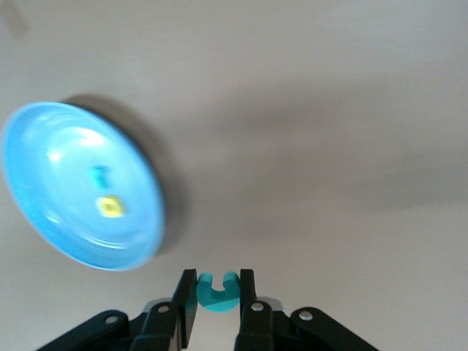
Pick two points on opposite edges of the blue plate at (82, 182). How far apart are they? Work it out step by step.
Physical size ≈ 19.7 cm
Edges: (13, 114), (153, 254)
Size in pixels = √((153 - 13)² + (254 - 114)²) = 198 px
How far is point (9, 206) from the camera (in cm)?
38.4
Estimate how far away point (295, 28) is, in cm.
19.8
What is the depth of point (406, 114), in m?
0.199
